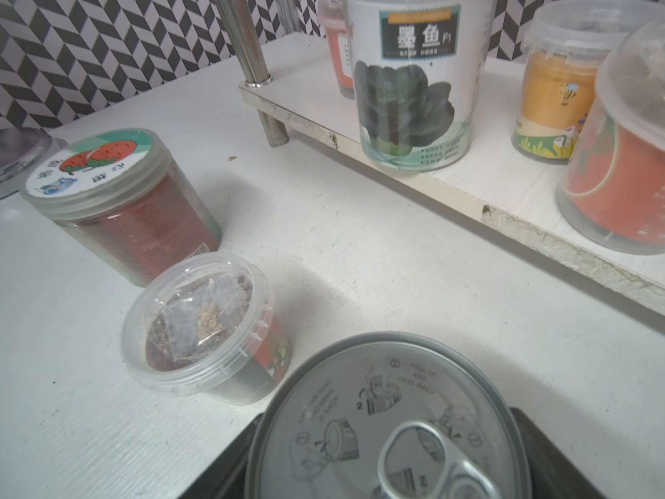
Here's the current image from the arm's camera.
Q: Tell me which of point column 55, row 285 and point column 138, row 61 is more distant from the lens. Answer in a sentence.
A: Checking point column 55, row 285 against point column 138, row 61, the farther from the camera turns out to be point column 138, row 61.
Q: Tell me which of point column 600, row 269 and point column 55, row 281 is more distant from the lens. Answer in a sentence.
A: Checking point column 600, row 269 against point column 55, row 281, the farther from the camera turns out to be point column 55, row 281.
Q: Distance of point column 513, row 185 from the lens? Answer in a sentence.
A: From the viewpoint of this photo, point column 513, row 185 is 166 mm away.
Q: What's the distance to point column 204, row 273 from the camera position? Answer in a sentence.
A: The distance from the camera to point column 204, row 273 is 165 mm.
Q: Checking: how far is point column 456, row 303 from my camera right now? Answer in a sentence.
A: The z-distance from the camera to point column 456, row 303 is 188 mm.
